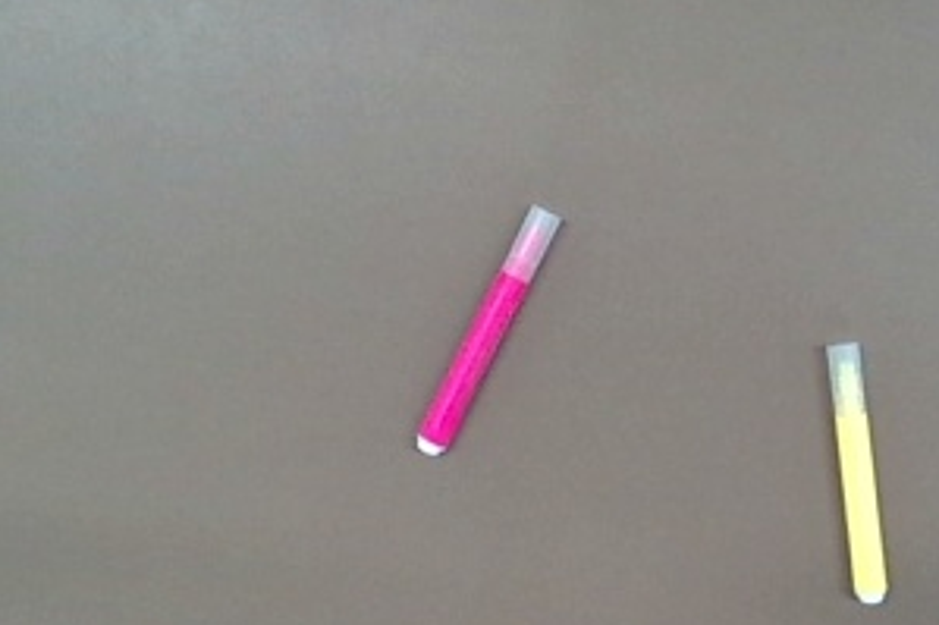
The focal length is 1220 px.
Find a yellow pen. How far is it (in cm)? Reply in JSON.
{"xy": [846, 356], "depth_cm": 59.6}
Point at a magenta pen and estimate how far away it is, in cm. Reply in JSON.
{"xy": [504, 299], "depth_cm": 59.5}
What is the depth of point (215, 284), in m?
0.60
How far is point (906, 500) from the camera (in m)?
0.61
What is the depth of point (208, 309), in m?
0.61
